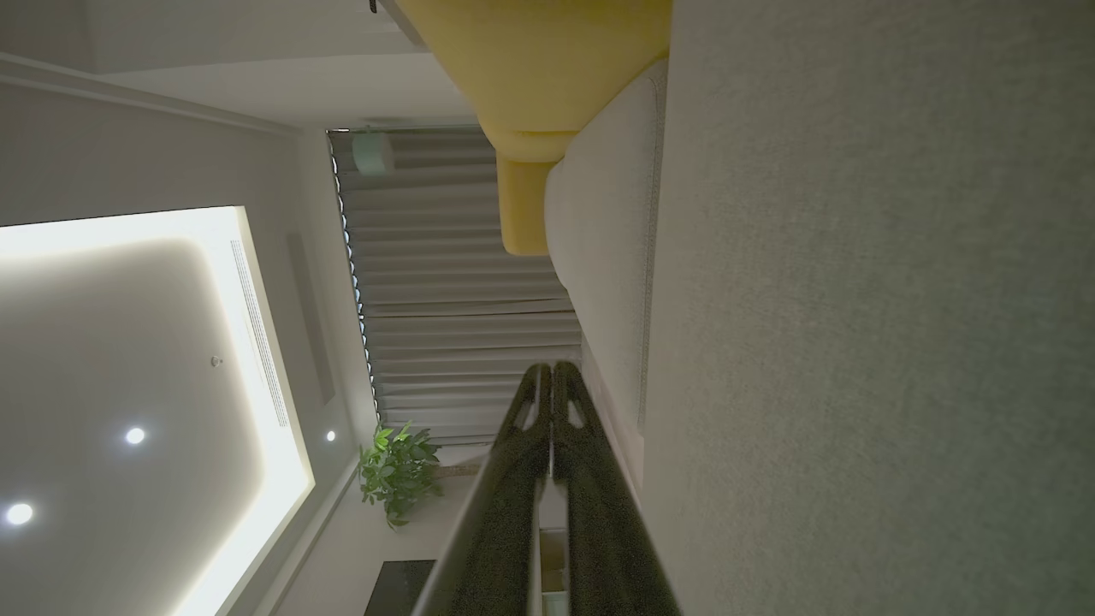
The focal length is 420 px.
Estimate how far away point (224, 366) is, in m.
2.617
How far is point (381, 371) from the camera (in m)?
4.102
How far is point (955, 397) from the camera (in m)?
0.112
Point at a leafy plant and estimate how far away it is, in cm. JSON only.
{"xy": [397, 464], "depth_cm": 334.2}
